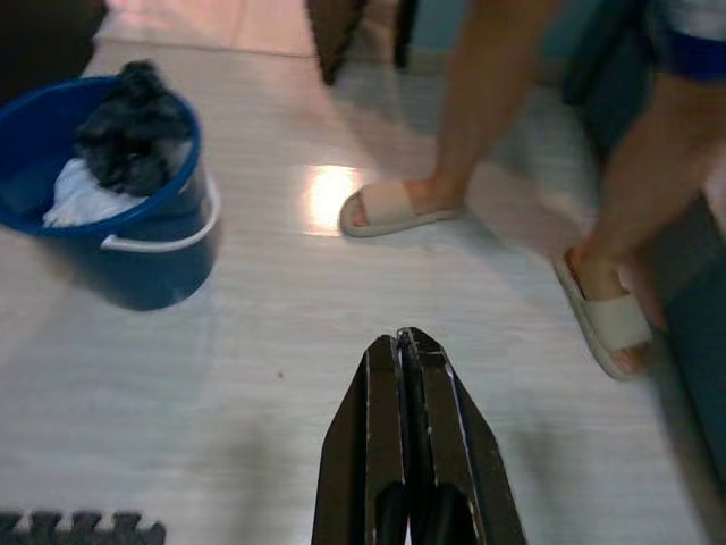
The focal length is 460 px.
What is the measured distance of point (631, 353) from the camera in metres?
0.783

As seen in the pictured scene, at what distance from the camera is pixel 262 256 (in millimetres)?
857

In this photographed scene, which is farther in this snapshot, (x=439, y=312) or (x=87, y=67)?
(x=87, y=67)

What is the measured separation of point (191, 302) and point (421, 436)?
0.794 m

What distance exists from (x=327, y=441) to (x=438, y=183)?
795mm

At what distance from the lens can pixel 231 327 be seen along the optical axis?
0.784 metres

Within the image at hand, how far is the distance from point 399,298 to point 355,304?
0.267 feet

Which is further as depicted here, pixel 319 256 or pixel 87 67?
pixel 87 67

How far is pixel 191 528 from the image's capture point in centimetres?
63.5

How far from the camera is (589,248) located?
792 millimetres

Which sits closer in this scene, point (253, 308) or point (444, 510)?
point (444, 510)

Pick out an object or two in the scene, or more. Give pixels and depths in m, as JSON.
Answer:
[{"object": "white cloth", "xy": [89, 198], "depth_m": 0.706}]

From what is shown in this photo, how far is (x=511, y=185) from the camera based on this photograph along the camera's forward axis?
0.972m

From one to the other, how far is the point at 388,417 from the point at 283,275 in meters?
0.778

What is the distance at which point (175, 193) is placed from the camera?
23.52 inches

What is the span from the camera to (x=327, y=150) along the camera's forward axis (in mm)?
989

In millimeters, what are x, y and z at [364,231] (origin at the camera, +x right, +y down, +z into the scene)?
(-2, -78, 873)

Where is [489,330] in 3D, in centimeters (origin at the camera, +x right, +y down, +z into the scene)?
(21.8, 10.4, 81.3)
